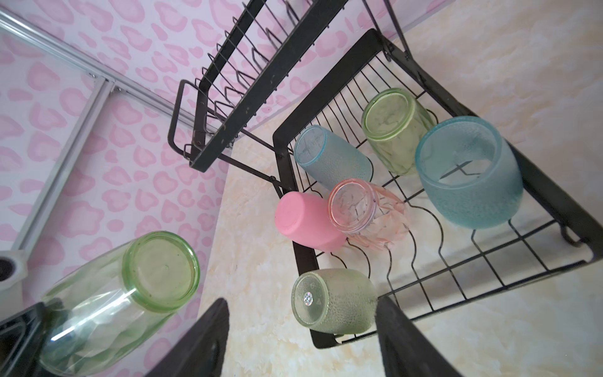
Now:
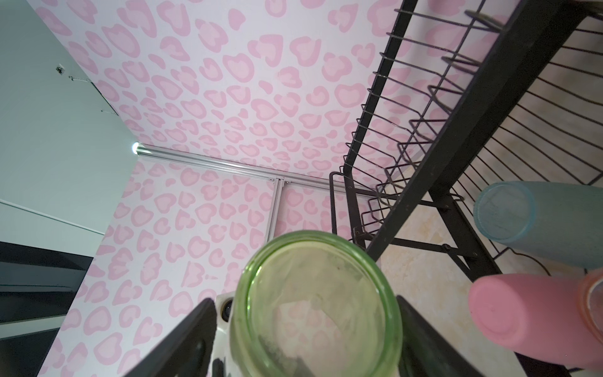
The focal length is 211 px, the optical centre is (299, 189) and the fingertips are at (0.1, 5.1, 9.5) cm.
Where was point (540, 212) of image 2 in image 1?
[326, 147]
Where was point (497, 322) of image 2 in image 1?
[288, 220]
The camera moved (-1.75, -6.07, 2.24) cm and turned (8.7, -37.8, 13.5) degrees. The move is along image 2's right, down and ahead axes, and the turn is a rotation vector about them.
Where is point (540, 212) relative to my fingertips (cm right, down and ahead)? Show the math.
Match in image 1: (326, 147)
Lens distortion: small
With the camera's turn undone = (326, 147) rotated by (-8.7, 37.8, -13.5) degrees = (493, 144)
Disparity in y = 144 - 212 = -68 px
Pixels from centre = 144 - 189 = -45 px
Depth = (focal length × move down - pixels from centre × move ahead) / disparity = (211 × (-6.07) - (-45) × 2.24) / (-68) = (-1280.77 - (-100.8)) / (-68) = -1179.97 / (-68) = 17.4 cm
Right of the camera ≈ 20.0 cm
Down from the camera ≈ 1.8 cm
From the fingertips = (right, down, depth) - fingertips = (20.0, 1.8, 17.4) - (0.1, 5.1, 9.5) = (19.9, -3.3, 7.9) cm
Is that point where the fingertips would close? no
